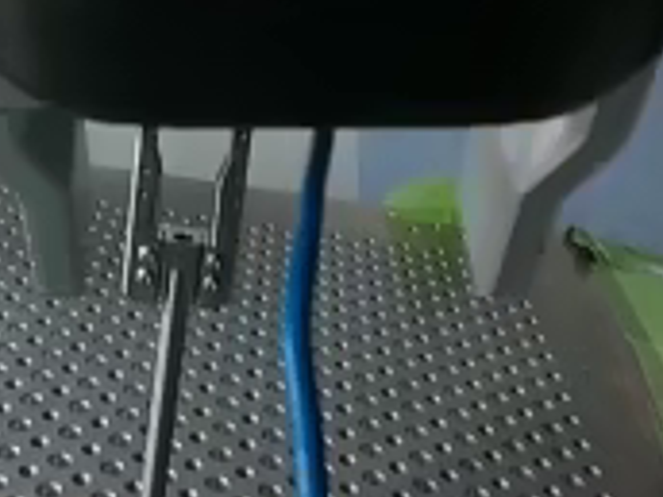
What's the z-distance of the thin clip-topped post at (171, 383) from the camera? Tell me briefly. Roughly 349 millimeters.
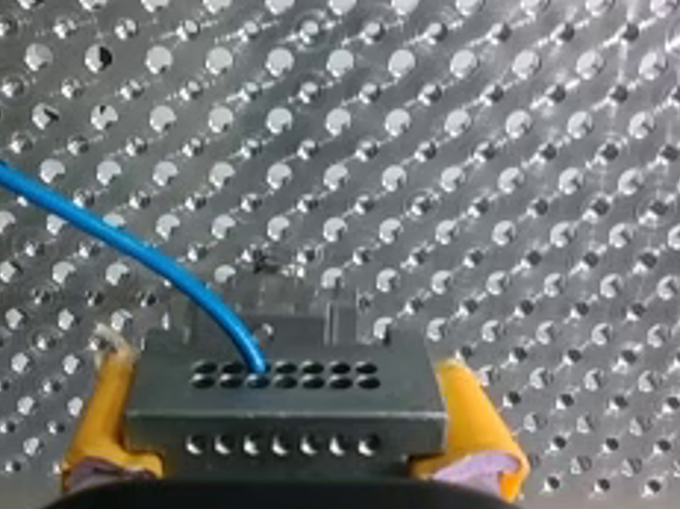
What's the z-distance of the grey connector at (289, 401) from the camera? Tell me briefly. Roughly 115 millimeters.
